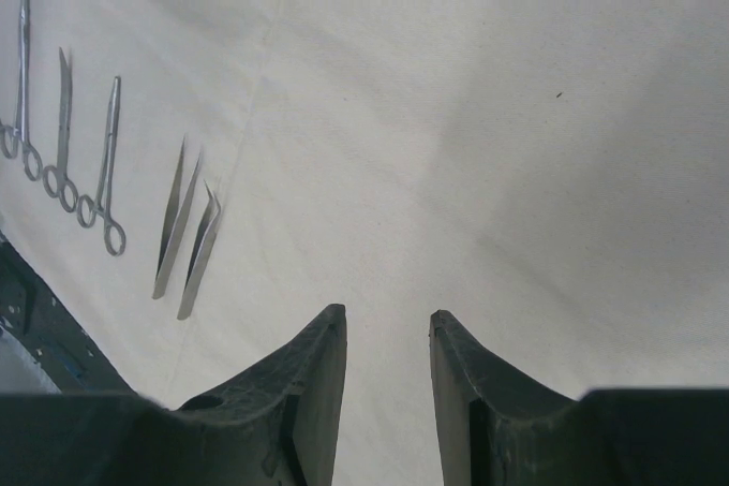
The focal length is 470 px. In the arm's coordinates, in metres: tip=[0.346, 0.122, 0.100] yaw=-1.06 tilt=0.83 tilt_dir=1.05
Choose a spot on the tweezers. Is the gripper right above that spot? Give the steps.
Tweezers: at (175, 236)
Where the gripper would land: (475, 270)
Offset right in the picture ~ -0.229 m
Offset up in the picture ~ 0.002 m
Picture right, in the arm's axes = (cos(yaw), sin(yaw)) = (cos(-1.06), sin(-1.06)) = (0.489, -0.872)
Picture up, in the arm's axes = (-sin(yaw), cos(yaw)) = (0.872, 0.489)
Move = offset right * picture right + offset up * picture up = -0.229 * (0.489, -0.872) + 0.002 * (0.872, 0.489) = (-0.110, 0.201) m
Target = tip + move = (0.346, 0.122) + (-0.110, 0.201) = (0.236, 0.323) m
Distance to move = sqrt((-0.110)**2 + 0.201**2) = 0.229 m
Lined up (within 0.02 m)? 0.229 >= 0.02, so no
